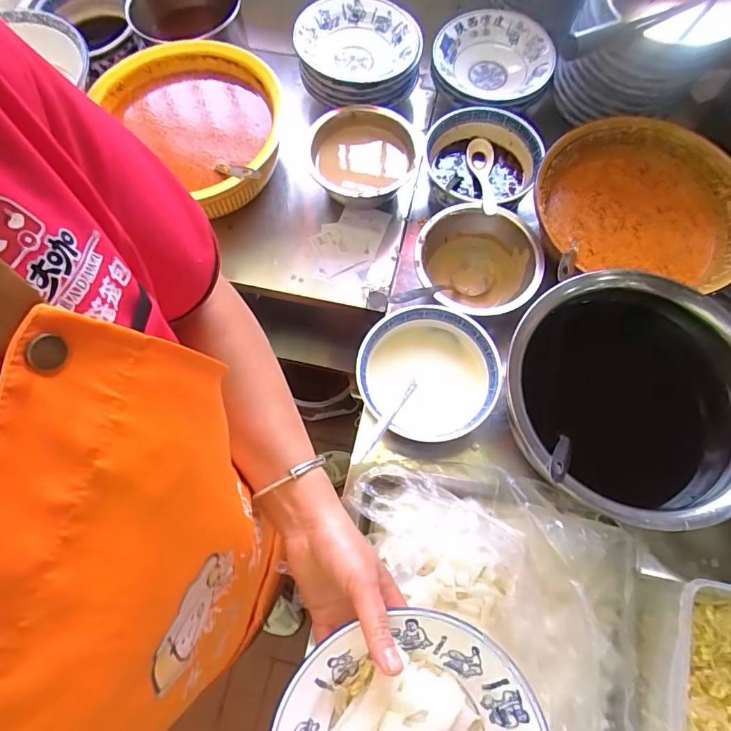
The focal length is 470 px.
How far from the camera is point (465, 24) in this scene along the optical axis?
82.6 centimetres

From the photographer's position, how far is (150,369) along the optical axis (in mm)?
210

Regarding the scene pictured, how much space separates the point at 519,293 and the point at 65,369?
590 mm

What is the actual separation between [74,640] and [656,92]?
0.945 metres

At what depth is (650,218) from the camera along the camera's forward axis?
669mm

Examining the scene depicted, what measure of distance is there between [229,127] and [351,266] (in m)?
0.780

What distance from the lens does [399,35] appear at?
826mm

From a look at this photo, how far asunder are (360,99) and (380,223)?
0.659 ft

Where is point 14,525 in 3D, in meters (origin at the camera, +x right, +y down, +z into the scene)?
(-0.122, 0.056, 0.163)

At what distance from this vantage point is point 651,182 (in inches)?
27.56

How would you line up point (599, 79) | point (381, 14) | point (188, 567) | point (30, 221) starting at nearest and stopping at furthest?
point (30, 221)
point (188, 567)
point (599, 79)
point (381, 14)

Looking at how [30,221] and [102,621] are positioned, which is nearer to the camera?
[30,221]

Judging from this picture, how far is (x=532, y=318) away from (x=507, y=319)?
187 millimetres

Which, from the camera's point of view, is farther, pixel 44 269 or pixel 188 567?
pixel 188 567

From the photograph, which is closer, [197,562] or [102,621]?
[102,621]

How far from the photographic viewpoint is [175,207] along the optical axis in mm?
294

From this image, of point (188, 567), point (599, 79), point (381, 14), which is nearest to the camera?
point (188, 567)

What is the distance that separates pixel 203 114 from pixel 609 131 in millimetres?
1011

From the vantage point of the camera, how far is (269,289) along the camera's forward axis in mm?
739

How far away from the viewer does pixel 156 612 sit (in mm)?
223

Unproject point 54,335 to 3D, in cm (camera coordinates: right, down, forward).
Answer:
(-11.6, -1.1, 17.5)

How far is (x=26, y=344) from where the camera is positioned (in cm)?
16.8

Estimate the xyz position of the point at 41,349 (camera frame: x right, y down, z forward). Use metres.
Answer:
(-0.120, -0.006, 0.173)
